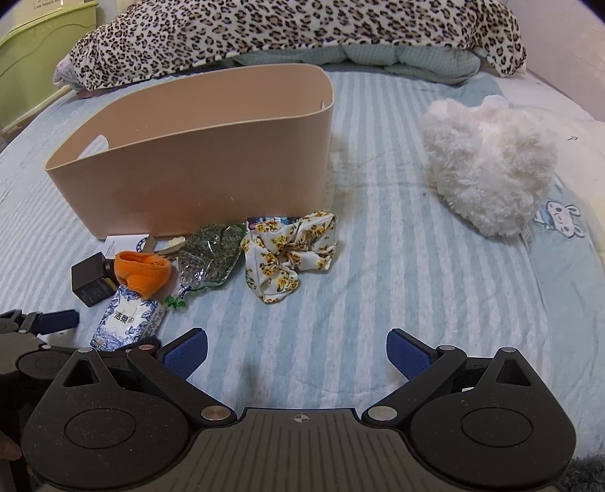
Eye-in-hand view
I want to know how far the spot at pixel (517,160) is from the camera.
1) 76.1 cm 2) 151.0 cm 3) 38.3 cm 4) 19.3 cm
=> 4
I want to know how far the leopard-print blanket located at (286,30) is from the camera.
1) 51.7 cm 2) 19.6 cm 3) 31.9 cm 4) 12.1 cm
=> 1
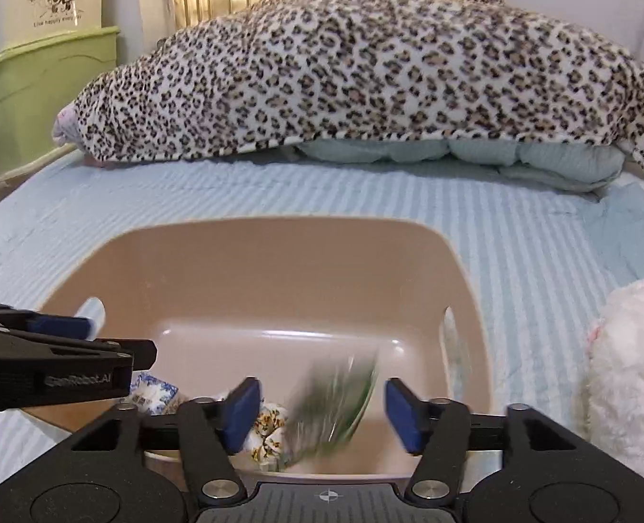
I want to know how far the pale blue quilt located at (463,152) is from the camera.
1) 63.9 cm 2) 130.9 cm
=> 1
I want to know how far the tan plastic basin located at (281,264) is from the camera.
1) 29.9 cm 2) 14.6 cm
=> 1
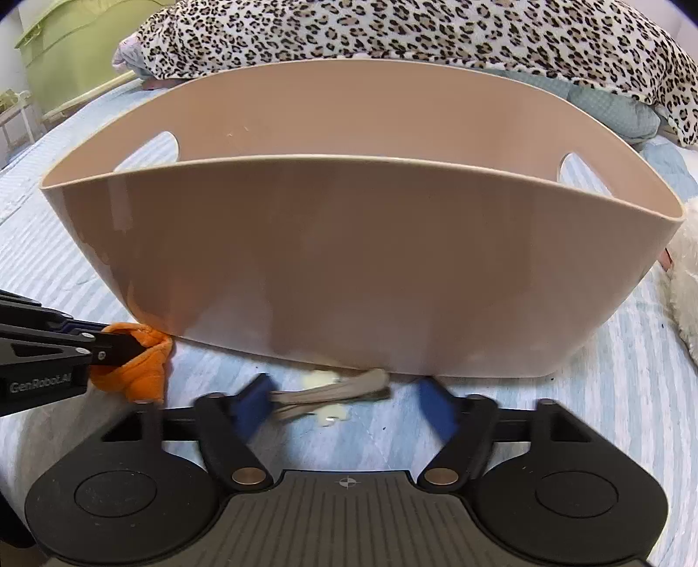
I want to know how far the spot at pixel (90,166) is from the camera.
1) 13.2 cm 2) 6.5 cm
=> 1
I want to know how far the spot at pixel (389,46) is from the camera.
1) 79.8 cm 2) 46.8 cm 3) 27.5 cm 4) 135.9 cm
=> 2
